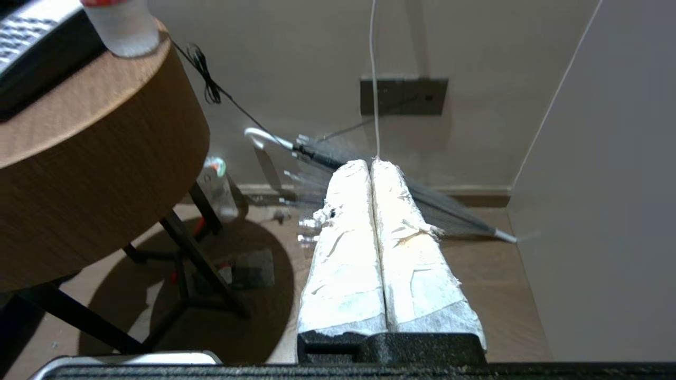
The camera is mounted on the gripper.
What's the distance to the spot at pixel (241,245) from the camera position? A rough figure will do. 38 inches
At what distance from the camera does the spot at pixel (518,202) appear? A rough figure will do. 35 inches
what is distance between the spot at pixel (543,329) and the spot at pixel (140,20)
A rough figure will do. 38 inches
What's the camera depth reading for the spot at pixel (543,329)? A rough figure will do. 30 inches
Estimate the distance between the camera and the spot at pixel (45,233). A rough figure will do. 14 inches
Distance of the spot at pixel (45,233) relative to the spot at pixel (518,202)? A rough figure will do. 38 inches
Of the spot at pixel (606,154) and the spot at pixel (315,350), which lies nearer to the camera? the spot at pixel (315,350)
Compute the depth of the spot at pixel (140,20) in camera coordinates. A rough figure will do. 17 inches
